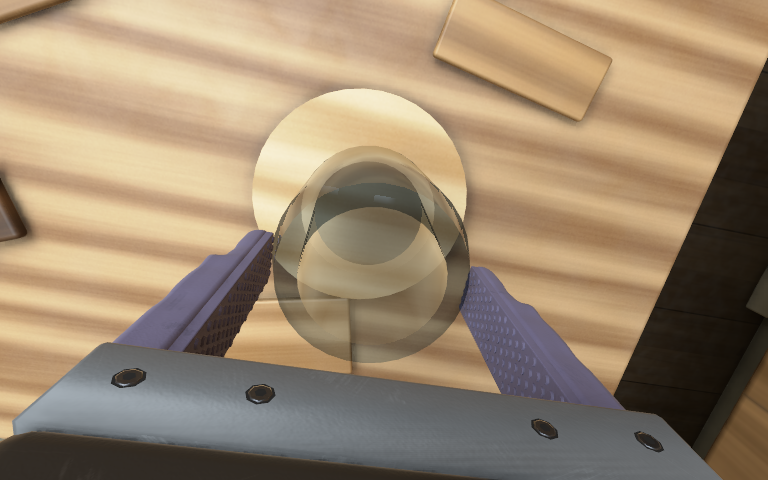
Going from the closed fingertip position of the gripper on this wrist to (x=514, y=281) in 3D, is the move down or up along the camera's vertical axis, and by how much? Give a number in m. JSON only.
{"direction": "down", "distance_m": 0.022}

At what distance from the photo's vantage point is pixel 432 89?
296 mm

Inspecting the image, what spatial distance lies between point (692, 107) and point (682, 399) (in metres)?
1.456

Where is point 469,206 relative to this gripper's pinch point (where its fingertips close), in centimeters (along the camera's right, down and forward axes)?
(7.9, -4.4, 14.2)

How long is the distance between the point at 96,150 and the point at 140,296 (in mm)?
124

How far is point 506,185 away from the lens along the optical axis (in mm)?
324

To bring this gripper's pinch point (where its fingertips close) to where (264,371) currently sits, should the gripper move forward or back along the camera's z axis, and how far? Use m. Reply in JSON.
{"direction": "back", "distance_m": 0.116}

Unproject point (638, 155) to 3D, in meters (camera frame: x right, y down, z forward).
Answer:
(0.213, -0.071, 0.322)

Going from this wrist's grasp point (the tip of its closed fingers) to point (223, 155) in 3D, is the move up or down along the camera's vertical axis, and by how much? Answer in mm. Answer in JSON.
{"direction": "up", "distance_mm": 82}

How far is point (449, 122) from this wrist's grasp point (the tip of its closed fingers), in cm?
17.2

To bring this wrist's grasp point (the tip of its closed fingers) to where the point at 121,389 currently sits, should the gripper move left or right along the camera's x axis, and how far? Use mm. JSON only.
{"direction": "left", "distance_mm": 34}

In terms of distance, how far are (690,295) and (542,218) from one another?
1220 millimetres

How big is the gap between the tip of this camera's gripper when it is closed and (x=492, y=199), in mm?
180

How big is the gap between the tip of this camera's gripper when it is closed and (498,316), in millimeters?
65

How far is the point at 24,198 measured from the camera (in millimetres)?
303

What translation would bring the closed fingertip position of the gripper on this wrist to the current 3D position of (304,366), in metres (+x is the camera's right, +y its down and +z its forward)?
(-0.067, 0.102, 0.172)

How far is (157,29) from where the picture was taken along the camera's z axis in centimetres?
27.3

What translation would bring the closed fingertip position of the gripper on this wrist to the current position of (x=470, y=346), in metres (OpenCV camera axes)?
(0.090, 0.087, 0.186)

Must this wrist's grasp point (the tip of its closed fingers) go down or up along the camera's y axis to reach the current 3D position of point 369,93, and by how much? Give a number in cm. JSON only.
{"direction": "up", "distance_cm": 12.3}

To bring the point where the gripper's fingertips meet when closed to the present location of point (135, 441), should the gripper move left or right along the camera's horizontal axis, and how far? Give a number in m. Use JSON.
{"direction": "left", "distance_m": 0.027}
